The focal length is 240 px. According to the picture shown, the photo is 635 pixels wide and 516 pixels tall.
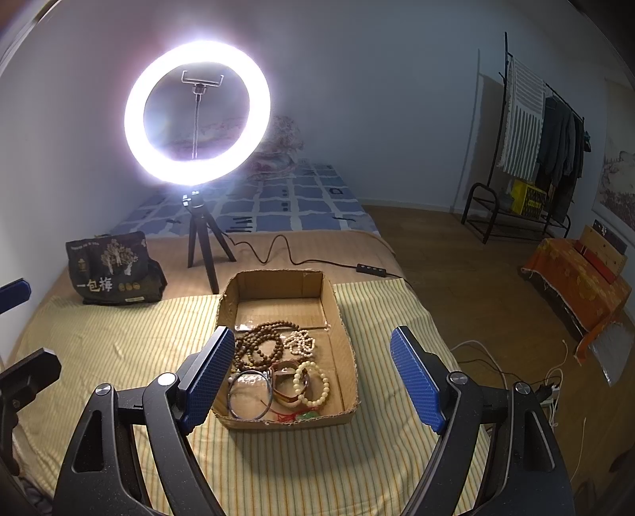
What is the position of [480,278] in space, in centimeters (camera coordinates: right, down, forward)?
(92.0, 7.9, 110.7)

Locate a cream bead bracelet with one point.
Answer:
[314, 383]

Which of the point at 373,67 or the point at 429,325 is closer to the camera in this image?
the point at 429,325

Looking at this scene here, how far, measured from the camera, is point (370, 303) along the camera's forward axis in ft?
1.479

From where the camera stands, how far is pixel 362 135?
1.519 m

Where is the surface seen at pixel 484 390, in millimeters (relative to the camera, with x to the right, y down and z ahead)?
(64, 47, 65)

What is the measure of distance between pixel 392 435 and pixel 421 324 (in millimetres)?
222

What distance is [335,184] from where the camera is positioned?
117.2 cm

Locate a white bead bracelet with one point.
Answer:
[302,342]

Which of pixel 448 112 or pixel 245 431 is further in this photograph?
pixel 448 112

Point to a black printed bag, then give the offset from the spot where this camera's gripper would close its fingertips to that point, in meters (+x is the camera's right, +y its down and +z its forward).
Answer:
(113, 270), offset (-0.398, -0.024, 0.240)

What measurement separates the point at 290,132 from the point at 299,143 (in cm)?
7.1

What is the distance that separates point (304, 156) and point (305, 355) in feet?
4.982

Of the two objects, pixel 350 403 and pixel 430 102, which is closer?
pixel 350 403

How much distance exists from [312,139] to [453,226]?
122.7 centimetres

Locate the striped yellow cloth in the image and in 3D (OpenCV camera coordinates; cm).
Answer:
(119,345), at (-34.5, 14.7, 31.8)

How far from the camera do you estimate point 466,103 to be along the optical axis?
1.325 meters

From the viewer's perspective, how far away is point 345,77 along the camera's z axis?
1.272m

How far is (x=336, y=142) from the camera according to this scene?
5.055ft

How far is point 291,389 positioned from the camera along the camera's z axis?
11.81 inches

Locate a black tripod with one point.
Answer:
(196, 217)

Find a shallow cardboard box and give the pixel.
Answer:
(344,349)

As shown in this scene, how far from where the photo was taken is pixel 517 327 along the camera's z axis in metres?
0.800
